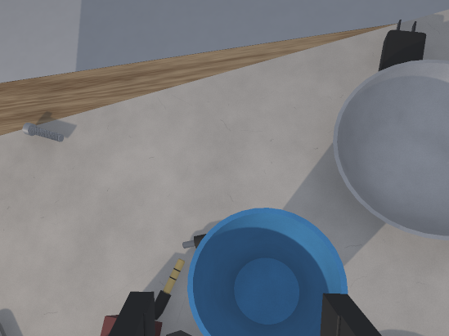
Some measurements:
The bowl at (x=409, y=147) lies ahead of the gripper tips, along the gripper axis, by 177 millimetres.
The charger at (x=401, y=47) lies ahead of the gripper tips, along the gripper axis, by 203 millimetres.
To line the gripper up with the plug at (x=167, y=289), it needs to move 46 millimetres left.
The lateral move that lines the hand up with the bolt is 181 millimetres left.
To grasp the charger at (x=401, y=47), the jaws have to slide right.
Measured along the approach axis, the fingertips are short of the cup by 143 millimetres.
